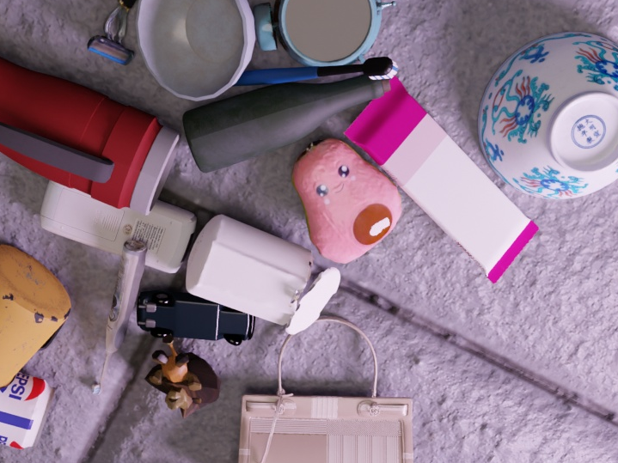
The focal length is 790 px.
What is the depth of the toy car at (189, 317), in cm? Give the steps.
Opposite edges: (136, 310), (255, 322)
Real size ≈ 11.3 cm
Apparent size = √((255 − 136)² + (322 − 310)²) = 120 px
Distance = focal length × real size / apparent size = 790 × 11.3 / 120 = 74.4 cm
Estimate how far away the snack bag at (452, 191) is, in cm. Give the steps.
Opposite edges: (367, 104), (518, 254)
Real size ≈ 18.7 cm
Apparent size = √((518 − 367)² + (254 − 104)²) = 213 px
Distance = focal length × real size / apparent size = 790 × 18.7 / 213 = 69.4 cm
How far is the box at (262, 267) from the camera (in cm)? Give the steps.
Opposite edges: (192, 247), (326, 303)
Real size ≈ 13.0 cm
Apparent size = √((326 − 192)² + (303 − 247)²) = 145 px
Distance = focal length × real size / apparent size = 790 × 13.0 / 145 = 70.8 cm
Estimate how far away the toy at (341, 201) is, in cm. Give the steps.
Opposite edges: (297, 159), (380, 242)
Real size ≈ 10.3 cm
Apparent size = √((380 − 297)² + (242 − 159)²) = 117 px
Distance = focal length × real size / apparent size = 790 × 10.3 / 117 = 69.5 cm
